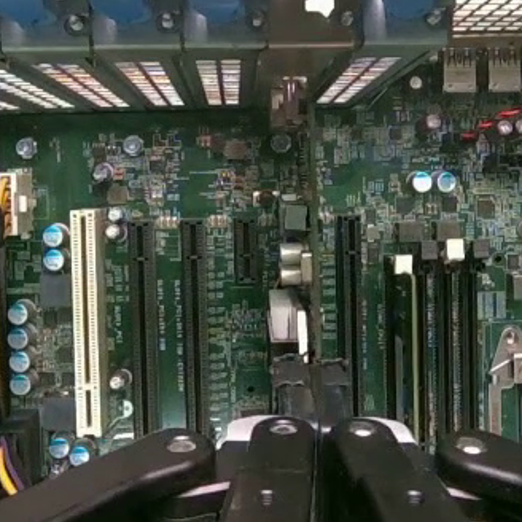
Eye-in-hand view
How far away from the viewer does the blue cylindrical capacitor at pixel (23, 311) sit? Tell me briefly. Estimated at 24.0 centimeters.
